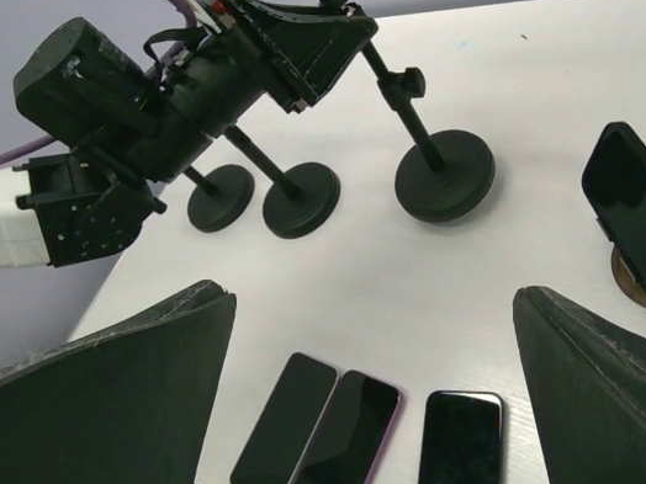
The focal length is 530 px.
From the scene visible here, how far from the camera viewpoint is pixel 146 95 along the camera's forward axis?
14.53 inches

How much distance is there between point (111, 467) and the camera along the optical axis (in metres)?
0.09

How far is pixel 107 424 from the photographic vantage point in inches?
3.41

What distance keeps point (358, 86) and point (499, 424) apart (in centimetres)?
52.0

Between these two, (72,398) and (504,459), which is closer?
(72,398)

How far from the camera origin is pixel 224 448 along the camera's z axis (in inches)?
22.86

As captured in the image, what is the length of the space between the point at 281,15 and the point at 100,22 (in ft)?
1.92

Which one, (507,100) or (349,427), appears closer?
(349,427)

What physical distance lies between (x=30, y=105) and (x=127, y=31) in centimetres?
60.5

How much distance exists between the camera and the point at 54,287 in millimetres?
858

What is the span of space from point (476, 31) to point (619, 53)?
20.3cm

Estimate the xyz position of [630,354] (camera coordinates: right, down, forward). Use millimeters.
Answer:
(54, 20, 88)

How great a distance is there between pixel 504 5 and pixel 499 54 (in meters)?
0.10

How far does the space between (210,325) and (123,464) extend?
46 millimetres

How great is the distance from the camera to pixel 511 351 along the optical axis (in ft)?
1.53

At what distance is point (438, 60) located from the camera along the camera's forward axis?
71.4 cm

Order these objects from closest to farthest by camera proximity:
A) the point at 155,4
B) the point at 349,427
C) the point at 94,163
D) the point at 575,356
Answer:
the point at 575,356, the point at 94,163, the point at 349,427, the point at 155,4

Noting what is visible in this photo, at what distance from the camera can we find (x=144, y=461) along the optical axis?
0.10 meters

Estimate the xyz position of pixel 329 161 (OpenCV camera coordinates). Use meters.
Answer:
(0.011, -0.109, 0.724)

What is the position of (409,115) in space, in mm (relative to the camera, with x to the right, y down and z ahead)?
(84, -122, 501)

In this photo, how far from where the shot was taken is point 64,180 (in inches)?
15.33

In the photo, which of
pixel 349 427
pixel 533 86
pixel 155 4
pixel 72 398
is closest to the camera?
pixel 72 398

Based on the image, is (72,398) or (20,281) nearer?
(72,398)
